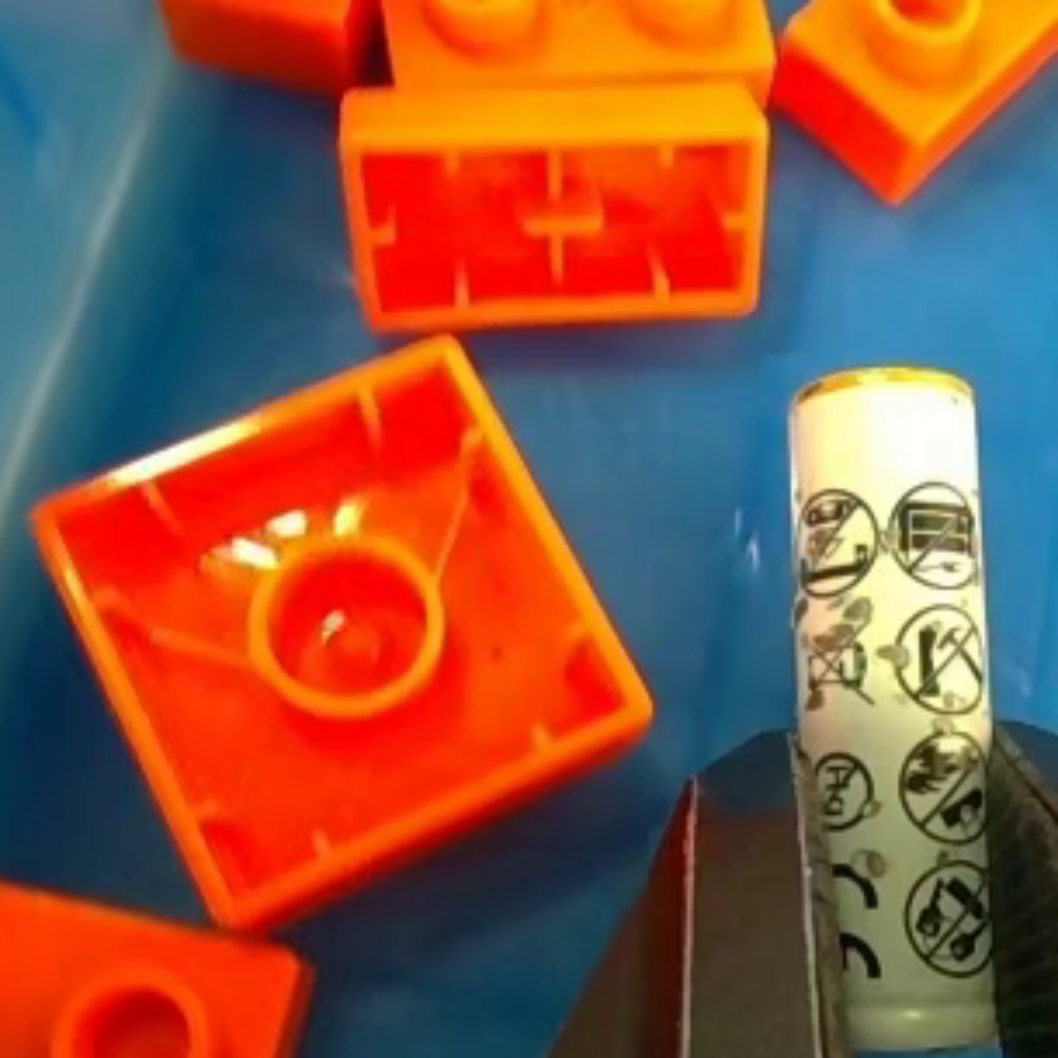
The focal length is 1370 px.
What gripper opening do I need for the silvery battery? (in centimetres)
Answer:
1.4cm
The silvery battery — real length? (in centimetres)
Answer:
5.1cm
